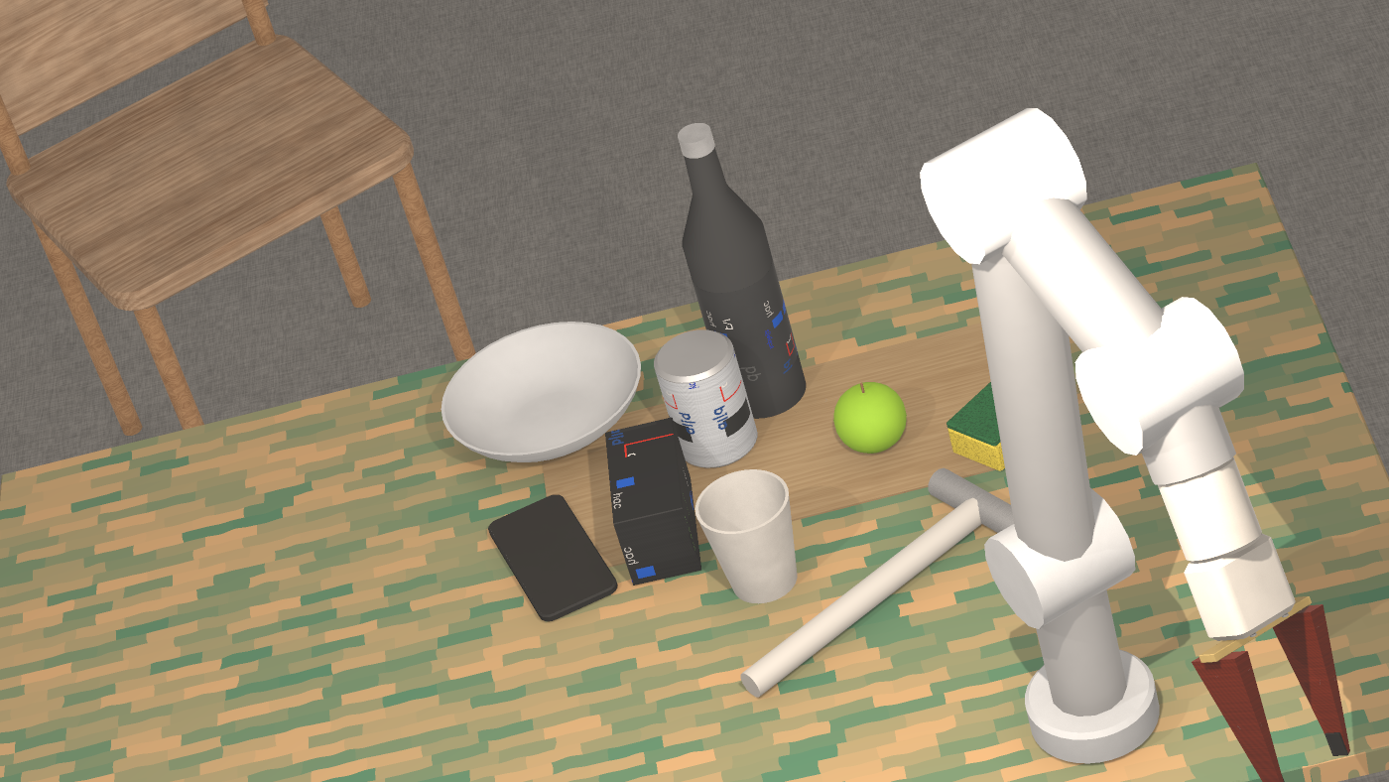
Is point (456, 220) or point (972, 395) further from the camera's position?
point (456, 220)

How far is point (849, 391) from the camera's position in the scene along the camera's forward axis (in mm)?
3097

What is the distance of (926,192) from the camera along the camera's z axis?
7.985ft

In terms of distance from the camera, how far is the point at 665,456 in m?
3.059

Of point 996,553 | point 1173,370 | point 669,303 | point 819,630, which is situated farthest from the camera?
point 669,303

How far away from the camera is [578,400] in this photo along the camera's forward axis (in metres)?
3.267

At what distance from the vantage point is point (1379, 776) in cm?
381.5

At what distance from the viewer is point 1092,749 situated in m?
2.742

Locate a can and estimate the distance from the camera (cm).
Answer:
[705,398], 309.4 cm

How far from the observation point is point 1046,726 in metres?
2.753

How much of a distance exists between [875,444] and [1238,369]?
2.406 ft

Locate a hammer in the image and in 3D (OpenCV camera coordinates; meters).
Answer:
[885, 577], at (0.164, 0.160, 2.949)

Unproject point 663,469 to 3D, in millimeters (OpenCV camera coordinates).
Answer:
(-28, 70, 3044)

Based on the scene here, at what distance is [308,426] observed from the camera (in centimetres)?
334.4

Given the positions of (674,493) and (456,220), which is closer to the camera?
(674,493)

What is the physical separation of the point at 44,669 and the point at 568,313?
177.2 centimetres

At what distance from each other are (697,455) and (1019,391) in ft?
2.183

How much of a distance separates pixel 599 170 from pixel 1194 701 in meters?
2.439

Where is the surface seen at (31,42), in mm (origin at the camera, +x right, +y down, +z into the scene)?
(-868, -457, 4500)
